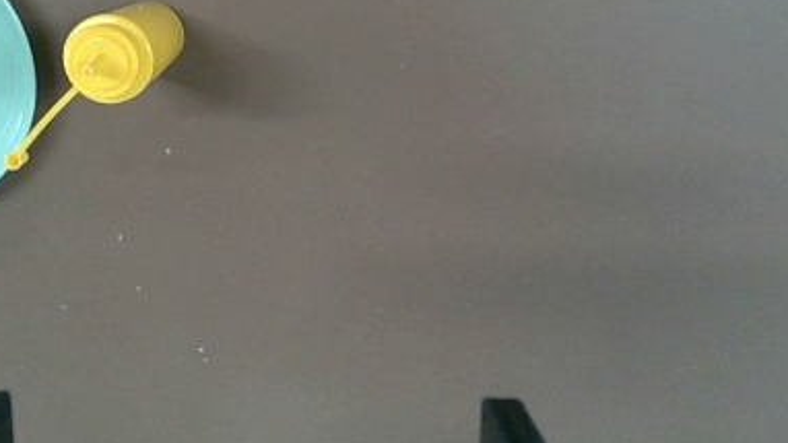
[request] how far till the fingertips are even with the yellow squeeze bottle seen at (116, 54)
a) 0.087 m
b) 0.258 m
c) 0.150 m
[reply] b)
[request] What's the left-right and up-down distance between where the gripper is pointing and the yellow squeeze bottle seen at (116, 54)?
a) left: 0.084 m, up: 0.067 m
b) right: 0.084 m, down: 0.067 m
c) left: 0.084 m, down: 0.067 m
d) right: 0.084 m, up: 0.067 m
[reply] a)
